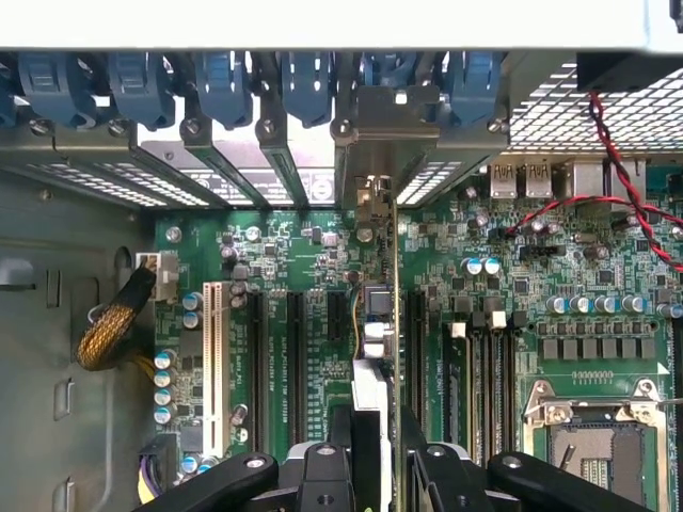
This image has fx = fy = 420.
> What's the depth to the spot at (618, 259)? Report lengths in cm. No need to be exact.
22 cm
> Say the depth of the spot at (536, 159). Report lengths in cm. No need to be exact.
20 cm
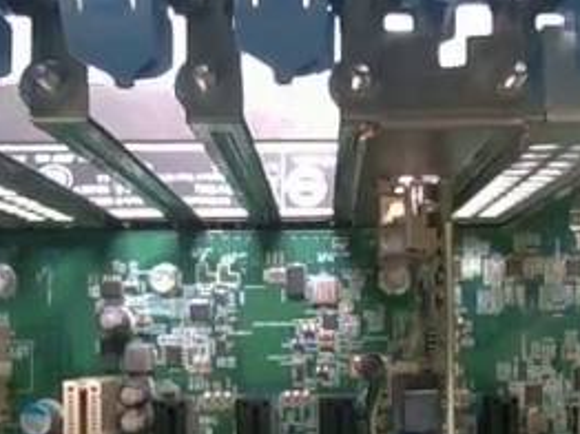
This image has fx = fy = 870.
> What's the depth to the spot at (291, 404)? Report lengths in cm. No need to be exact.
22 cm
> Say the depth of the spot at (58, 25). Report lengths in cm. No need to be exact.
12 cm
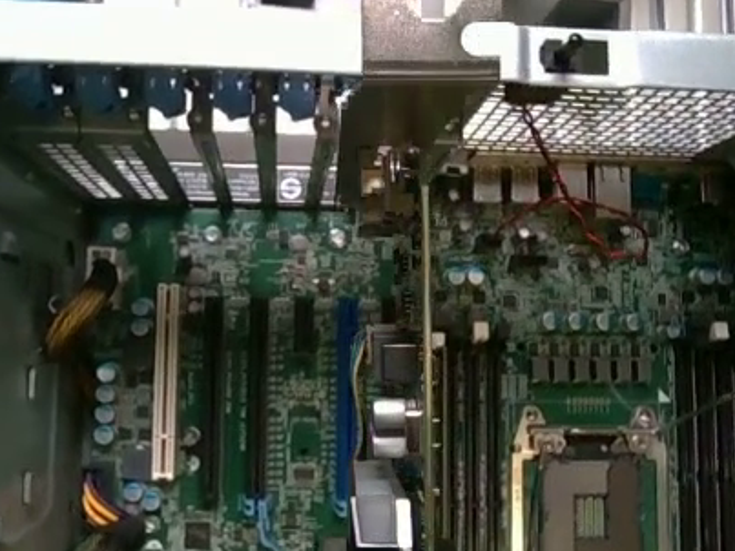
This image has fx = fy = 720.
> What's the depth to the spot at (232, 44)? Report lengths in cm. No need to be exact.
19 cm
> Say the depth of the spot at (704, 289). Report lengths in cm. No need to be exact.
36 cm
